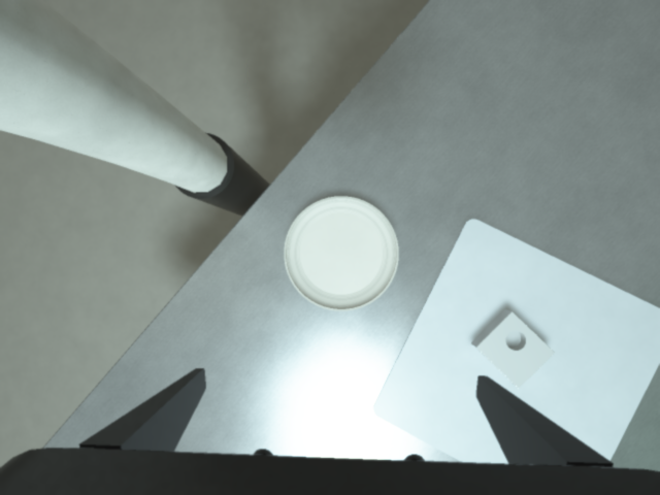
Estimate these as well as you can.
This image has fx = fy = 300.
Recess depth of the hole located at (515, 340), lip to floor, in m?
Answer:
roughly 0.011 meters
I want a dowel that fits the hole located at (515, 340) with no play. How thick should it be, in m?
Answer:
roughly 0.025 meters
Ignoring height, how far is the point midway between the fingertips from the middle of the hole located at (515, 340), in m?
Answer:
roughly 0.227 meters
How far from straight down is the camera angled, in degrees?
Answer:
roughly 3°
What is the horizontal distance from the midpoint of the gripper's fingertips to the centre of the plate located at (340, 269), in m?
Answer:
roughly 0.052 meters
